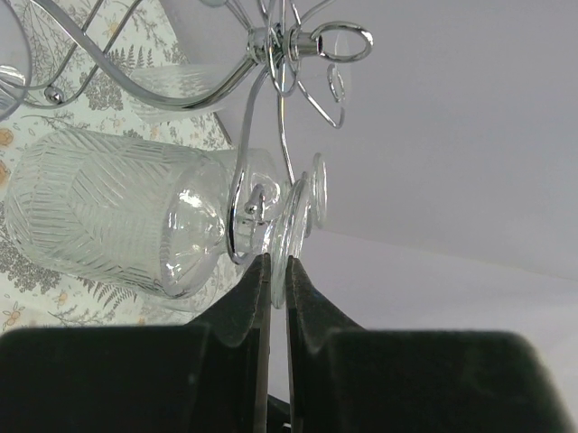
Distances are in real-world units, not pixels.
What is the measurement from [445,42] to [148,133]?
1.504 ft

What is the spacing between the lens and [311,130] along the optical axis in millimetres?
728

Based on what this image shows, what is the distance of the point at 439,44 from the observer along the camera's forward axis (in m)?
0.49

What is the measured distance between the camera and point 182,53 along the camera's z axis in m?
0.61

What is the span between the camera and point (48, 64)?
0.39 m

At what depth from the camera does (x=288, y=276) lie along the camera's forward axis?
0.378 feet

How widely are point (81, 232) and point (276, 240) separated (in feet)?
0.26

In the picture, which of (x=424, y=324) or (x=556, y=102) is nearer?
(x=556, y=102)

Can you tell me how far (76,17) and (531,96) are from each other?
0.62 metres

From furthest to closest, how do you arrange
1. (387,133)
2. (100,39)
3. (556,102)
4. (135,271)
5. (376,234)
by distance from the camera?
(376,234), (387,133), (556,102), (100,39), (135,271)

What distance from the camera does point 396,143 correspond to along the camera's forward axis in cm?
68.5

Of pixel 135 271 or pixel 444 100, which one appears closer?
pixel 135 271

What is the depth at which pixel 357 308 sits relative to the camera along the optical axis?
3.096ft

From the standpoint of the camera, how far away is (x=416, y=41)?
1.629 ft

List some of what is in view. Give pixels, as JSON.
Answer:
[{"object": "ribbed wine glass", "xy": [100, 216]}]

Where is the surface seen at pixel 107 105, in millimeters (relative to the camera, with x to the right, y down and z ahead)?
(-238, -156, 478)

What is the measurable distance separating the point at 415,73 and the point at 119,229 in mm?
534

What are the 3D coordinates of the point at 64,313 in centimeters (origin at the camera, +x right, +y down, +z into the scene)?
(-28.9, 12.5, 46.7)
